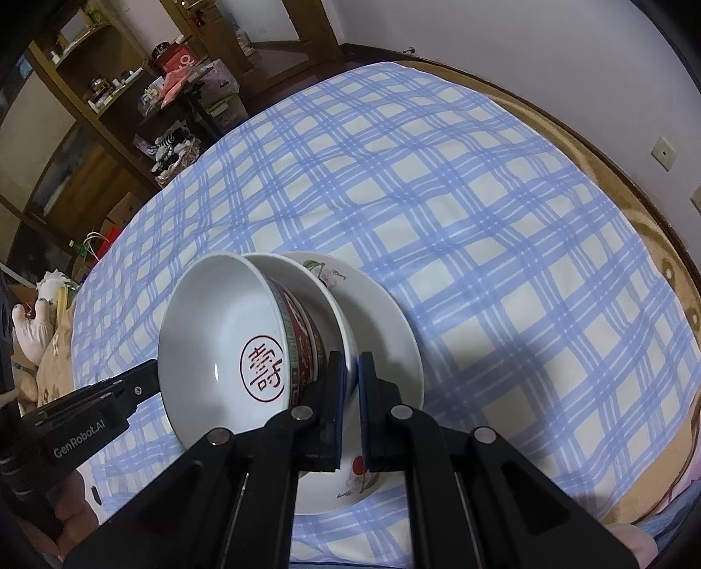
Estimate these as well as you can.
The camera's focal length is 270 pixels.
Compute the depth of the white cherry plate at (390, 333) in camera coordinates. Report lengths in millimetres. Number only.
157
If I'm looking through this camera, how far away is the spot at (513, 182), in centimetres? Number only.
20
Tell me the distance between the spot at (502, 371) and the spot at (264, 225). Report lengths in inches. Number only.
9
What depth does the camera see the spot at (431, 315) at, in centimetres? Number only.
18
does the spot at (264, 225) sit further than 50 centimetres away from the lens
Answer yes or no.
no
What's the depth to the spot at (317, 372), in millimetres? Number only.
112
